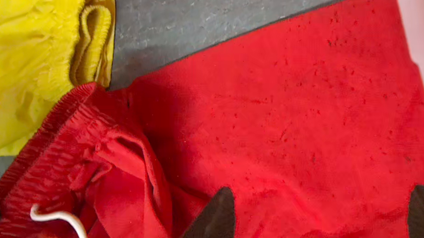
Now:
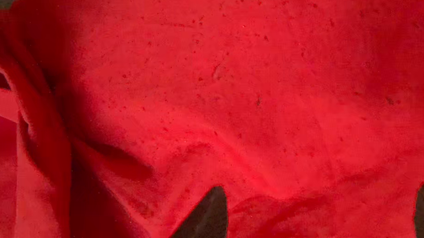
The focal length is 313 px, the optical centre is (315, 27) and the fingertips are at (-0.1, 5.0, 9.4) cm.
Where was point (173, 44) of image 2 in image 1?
[252, 115]
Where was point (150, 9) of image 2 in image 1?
[234, 89]
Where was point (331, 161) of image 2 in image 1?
[367, 204]
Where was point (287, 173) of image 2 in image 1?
[335, 213]
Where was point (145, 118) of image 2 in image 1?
[233, 170]
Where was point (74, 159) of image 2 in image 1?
[174, 201]
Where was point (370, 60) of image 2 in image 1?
[393, 129]
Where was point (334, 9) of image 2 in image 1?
[366, 92]
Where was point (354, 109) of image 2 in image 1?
[383, 164]
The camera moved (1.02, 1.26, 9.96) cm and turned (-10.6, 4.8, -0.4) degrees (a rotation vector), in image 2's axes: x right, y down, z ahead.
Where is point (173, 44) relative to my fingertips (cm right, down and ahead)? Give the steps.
In image 1: (252, 115)
Lens distortion: small
With the camera's turn undone = (252, 115) rotated by (10.6, -4.8, 0.4) degrees = (226, 56)
Parallax in x = 226 - 173 = 53 px
Pixels from centre = 226 - 315 = -89 px
Depth = (focal length * move right - pixels from centre * move ahead) / parallax = (313 * 1.02 - (-89) * 9.96) / 53 = (319.26 - (-886.44)) / 53 = 1205.7 / 53 = 22.7 cm
Right of the camera = (x - centre x) * depth / focal length = (173 - 315) * 22.7 / 313 = -10.3 cm
Down from the camera = (y - centre y) * depth / focal length = (44 - 27) * 22.7 / 313 = 1.2 cm
Offset = (right, down, depth) - fingertips = (-10.3, 1.2, 22.7) - (-0.1, 5.0, 9.4) = (-10.2, -3.8, 13.3) cm
Between the fingers? no
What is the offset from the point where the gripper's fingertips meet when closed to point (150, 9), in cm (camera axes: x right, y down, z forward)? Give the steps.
In image 1: (234, 89)
Lens distortion: small
With the camera's turn undone = (234, 89) rotated by (10.6, -4.8, 0.4) degrees = (207, 30)
Parallax in x = 207 - 150 = 57 px
Pixels from centre = 207 - 315 = -108 px
Depth = (focal length * move right - pixels from centre * move ahead) / parallax = (313 * 1.02 - (-108) * 9.96) / 57 = (319.26 - (-1075.68)) / 57 = 1394.94 / 57 = 24.5 cm
Right of the camera = (x - centre x) * depth / focal length = (150 - 315) * 24.5 / 313 = -12.9 cm
Down from the camera = (y - centre y) * depth / focal length = (9 - 27) * 24.5 / 313 = -1.4 cm
Offset = (right, down, depth) - fingertips = (-12.9, -1.4, 24.5) - (-0.1, 5.0, 9.4) = (-12.8, -6.4, 15.1) cm
Between the fingers? no
